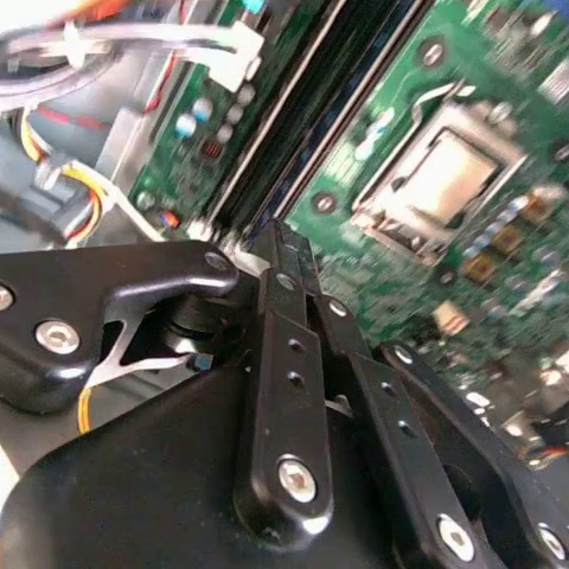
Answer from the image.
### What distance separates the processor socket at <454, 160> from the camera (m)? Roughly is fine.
0.20 meters from the camera.

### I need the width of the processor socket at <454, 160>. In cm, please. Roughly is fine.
It measures about 7 centimeters.

